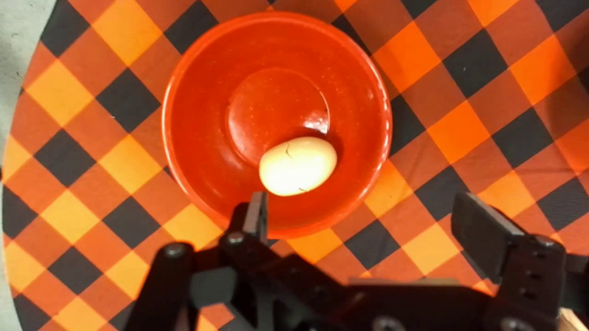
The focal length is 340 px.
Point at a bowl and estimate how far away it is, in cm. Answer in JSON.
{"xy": [276, 46], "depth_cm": 25.4}
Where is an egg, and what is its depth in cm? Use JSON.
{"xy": [297, 166], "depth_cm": 26.1}
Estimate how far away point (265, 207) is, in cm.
14.8
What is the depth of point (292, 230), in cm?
26.1
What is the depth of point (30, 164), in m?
0.308
